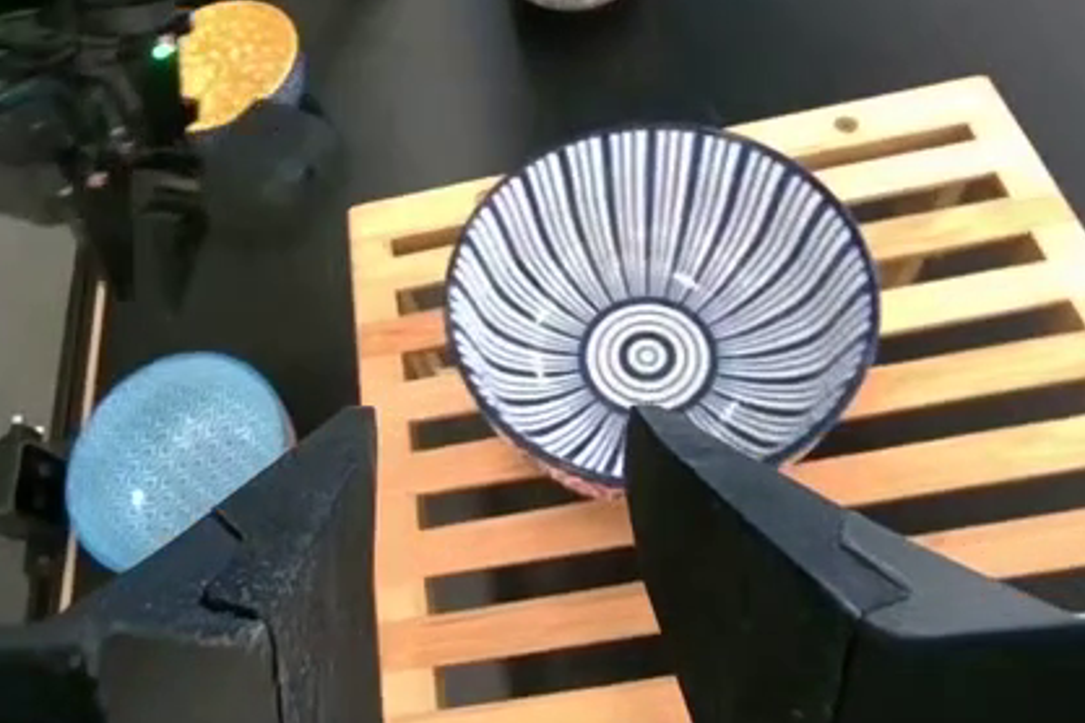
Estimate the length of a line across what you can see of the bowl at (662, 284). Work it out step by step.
Actual size ≈ 11.4 cm
Edge pixels: (452, 343), (874, 264)
Apparent size = √((874 − 452)² + (343 − 264)²) = 429 px
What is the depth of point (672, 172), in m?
0.260
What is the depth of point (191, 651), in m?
0.046
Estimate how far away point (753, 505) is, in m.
0.076
